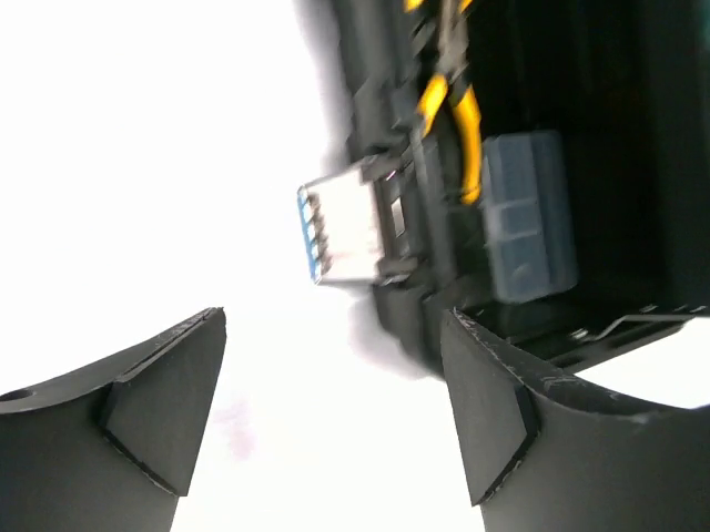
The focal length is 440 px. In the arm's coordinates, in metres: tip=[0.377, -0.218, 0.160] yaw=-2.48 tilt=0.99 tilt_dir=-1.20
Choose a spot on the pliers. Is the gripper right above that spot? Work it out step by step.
Pliers: pixel (449, 82)
Where the gripper would land: (250, 304)
Gap right in the picture ≈ 0.130 m
Gap up in the picture ≈ 0.155 m
Picture right, in the arm's axes = (cos(yaw), sin(yaw)) = (cos(-2.48), sin(-2.48)) = (-0.789, -0.614)
Picture up, in the arm's axes = (-sin(yaw), cos(yaw)) = (0.614, -0.789)
Move = gap right × picture right + gap up × picture up = 0.130 × (-0.789, -0.614) + 0.155 × (0.614, -0.789) = (-0.007, -0.202) m
New position = tip + move = (0.377, -0.218) + (-0.007, -0.202) = (0.370, -0.420) m
Distance to move = √((-0.007)² + (-0.202)²) = 0.202 m
Lined up (within 0.02 m)? 0.202 ≥ 0.02, so no
